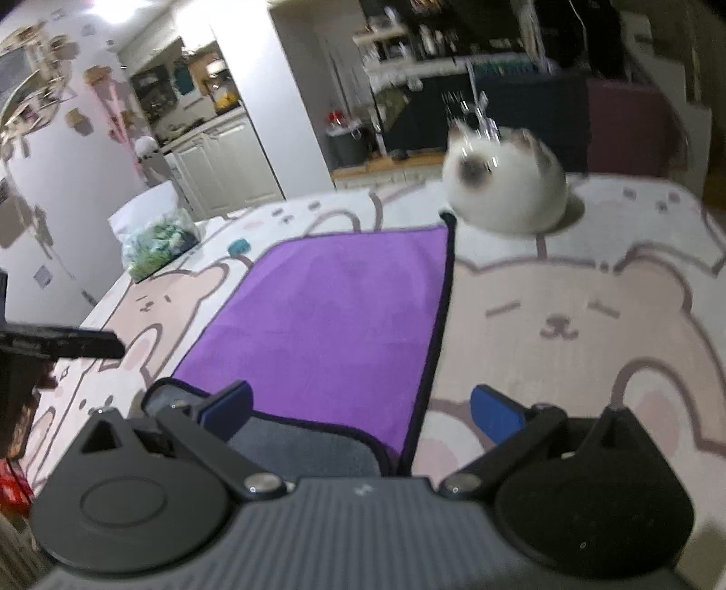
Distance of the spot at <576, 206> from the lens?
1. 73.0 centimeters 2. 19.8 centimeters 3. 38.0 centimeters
3
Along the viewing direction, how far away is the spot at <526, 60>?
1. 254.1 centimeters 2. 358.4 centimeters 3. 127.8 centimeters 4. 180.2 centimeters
3
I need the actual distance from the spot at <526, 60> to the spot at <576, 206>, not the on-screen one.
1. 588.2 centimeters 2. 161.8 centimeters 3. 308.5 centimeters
2
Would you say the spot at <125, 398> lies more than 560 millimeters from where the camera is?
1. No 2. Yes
1
